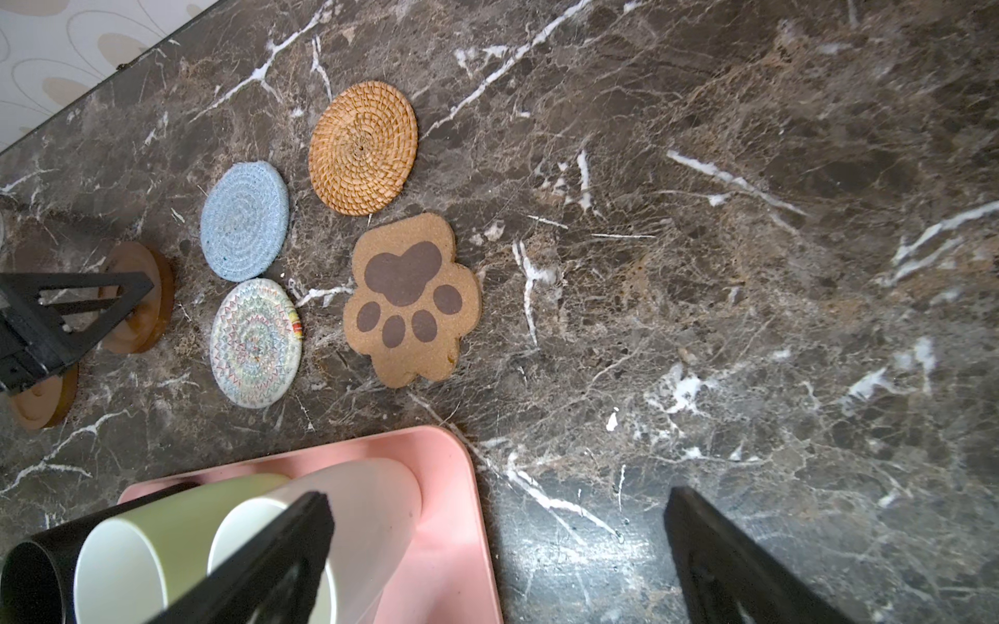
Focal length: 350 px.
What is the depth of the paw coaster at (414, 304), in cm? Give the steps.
Real span ≈ 12.1 cm
Edges: (385, 226), (433, 380)
Span in the image = √((433 − 385)² + (380 − 226)²) = 161 px
Distance from the camera = focal length × real span / span in the image = 350 × 12.1 / 161 = 26.3 cm
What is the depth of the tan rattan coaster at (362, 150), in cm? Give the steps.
Real span ≈ 10.6 cm
Edges: (333, 208), (393, 87)
Span in the image = √((393 − 333)² + (208 − 87)²) = 135 px
Distance from the camera = focal length × real span / span in the image = 350 × 10.6 / 135 = 27.5 cm
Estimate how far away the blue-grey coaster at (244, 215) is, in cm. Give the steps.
Real span ≈ 10.5 cm
Edges: (244, 163), (244, 280)
Span in the image = 280 − 163 = 117 px
Distance from the camera = focal length × real span / span in the image = 350 × 10.5 / 117 = 31.4 cm
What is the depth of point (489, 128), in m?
0.265
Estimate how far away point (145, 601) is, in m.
0.227
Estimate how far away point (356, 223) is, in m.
0.296
